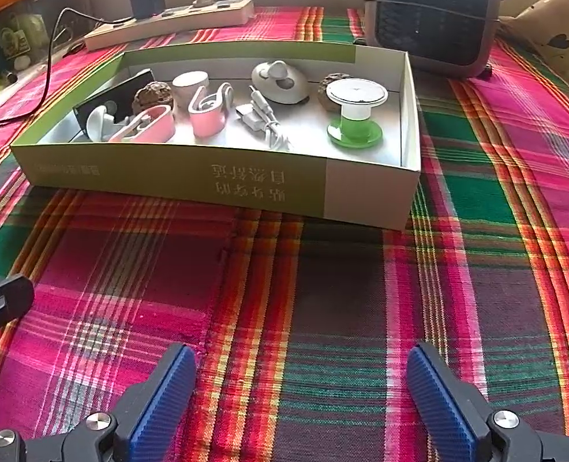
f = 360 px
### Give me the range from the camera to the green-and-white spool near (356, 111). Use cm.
18.3 centimetres

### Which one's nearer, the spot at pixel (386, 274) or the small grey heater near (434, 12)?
The spot at pixel (386, 274)

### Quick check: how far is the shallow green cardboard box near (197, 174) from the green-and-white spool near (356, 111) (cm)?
9.1 centimetres

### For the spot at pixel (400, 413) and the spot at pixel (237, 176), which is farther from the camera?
The spot at pixel (237, 176)

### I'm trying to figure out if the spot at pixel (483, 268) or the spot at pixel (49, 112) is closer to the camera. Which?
The spot at pixel (483, 268)

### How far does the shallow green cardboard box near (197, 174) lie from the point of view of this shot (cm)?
15.8 centimetres

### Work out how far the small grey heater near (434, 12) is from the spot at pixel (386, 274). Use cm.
23.9 centimetres

